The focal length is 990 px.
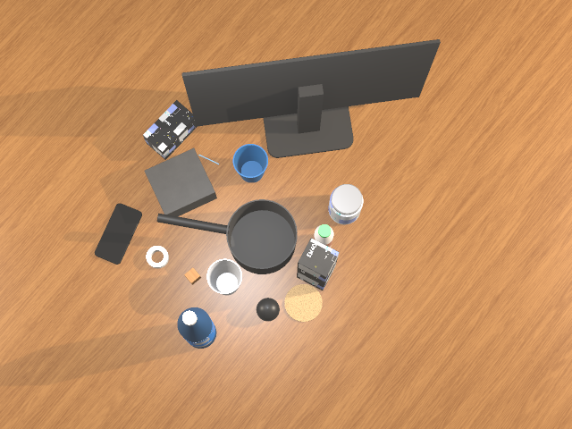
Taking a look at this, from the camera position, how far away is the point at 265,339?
2403 millimetres

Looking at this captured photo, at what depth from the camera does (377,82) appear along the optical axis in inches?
90.62

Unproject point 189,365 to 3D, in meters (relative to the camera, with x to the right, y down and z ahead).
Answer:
(-0.232, 0.365, 2.389)

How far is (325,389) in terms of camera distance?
2376mm

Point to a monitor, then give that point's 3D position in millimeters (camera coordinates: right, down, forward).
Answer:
(309,93), at (54, -275, 2249)

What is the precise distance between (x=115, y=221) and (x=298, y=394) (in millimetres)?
621

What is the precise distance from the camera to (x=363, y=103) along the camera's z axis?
2.43m

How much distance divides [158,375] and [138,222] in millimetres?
380

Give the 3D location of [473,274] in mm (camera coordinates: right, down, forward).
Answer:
(461, 149, 2439)

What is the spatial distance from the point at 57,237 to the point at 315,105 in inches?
28.52

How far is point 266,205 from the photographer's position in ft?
7.94

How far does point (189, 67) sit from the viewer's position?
2.56 m

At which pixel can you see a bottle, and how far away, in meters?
(323,234), 2.322 meters

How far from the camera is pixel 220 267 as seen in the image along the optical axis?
2.38m

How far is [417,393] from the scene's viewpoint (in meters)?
2.37

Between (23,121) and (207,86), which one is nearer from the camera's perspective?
(207,86)

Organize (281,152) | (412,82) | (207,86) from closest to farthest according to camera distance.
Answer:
1. (207,86)
2. (412,82)
3. (281,152)

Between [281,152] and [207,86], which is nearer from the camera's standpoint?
[207,86]

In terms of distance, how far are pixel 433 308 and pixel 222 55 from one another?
2.759 ft
